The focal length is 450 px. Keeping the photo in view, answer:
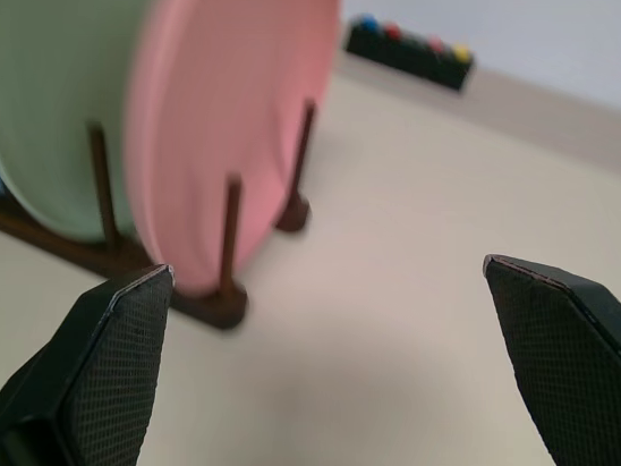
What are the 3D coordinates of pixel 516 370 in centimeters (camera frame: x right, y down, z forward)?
(4.2, 2.8, 9.1)

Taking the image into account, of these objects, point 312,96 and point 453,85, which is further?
point 453,85

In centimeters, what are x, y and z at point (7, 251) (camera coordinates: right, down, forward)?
(-17.8, 1.1, 25.2)

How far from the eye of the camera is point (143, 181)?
5.81 inches

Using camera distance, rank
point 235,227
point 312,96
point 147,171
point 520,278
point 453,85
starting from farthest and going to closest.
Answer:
1. point 453,85
2. point 312,96
3. point 235,227
4. point 147,171
5. point 520,278

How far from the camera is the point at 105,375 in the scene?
0.065 metres

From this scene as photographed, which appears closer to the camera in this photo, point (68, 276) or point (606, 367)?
point (606, 367)

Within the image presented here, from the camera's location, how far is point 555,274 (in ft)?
0.267

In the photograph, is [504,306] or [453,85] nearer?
[504,306]

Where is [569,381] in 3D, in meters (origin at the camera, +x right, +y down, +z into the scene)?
(0.042, 0.024, 0.073)

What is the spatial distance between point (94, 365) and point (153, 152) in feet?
0.328

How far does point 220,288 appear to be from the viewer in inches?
8.90

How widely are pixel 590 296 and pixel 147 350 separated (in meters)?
0.078

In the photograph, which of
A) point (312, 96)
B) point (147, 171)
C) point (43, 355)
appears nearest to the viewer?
point (43, 355)

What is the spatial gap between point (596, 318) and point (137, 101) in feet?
0.422

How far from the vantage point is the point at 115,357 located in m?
0.068

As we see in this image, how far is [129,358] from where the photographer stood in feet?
0.243

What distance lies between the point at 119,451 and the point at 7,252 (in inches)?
9.28

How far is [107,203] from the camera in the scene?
21.3cm

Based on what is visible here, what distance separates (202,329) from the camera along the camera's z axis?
0.234 metres

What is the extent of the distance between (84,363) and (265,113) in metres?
0.217

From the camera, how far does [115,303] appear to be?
0.071m

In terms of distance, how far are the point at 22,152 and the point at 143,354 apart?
14.9 cm
